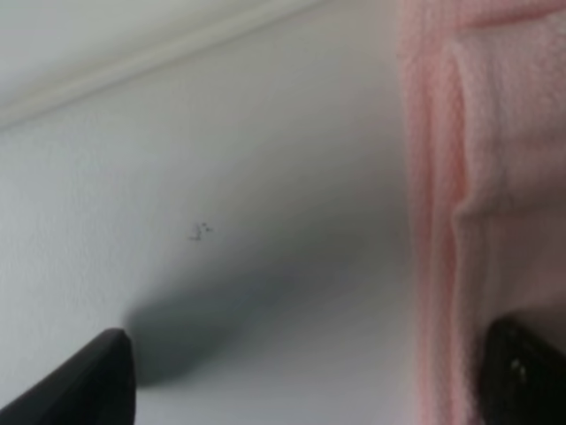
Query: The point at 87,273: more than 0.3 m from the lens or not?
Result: no
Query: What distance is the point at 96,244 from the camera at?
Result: approx. 0.116 m
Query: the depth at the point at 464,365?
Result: approx. 0.112 m
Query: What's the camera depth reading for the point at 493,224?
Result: approx. 0.105 m
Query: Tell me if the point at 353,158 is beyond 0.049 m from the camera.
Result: yes
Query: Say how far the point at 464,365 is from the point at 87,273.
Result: approx. 0.082 m
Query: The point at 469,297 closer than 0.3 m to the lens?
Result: yes
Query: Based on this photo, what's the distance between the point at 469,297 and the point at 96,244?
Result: approx. 0.078 m
